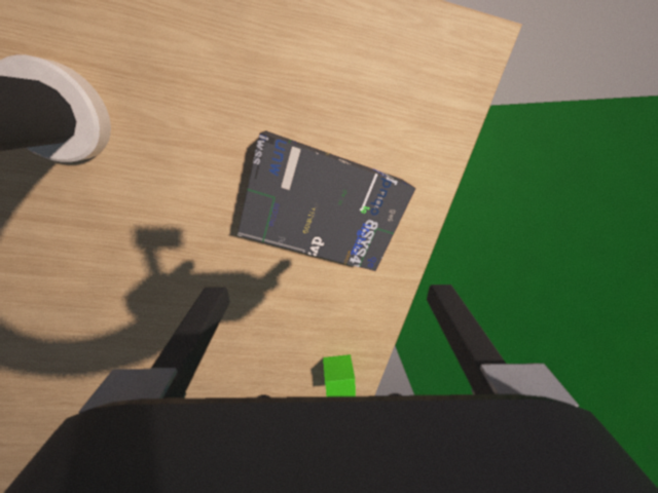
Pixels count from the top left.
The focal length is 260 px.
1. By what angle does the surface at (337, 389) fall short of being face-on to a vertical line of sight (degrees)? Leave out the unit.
0
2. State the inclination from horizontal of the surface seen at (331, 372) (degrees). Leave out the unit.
90
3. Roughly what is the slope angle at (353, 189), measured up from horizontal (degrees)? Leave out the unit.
0
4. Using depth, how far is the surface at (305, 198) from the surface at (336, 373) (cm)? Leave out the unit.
29
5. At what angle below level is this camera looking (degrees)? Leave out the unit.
63
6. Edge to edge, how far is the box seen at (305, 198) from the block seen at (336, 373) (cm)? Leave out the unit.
20
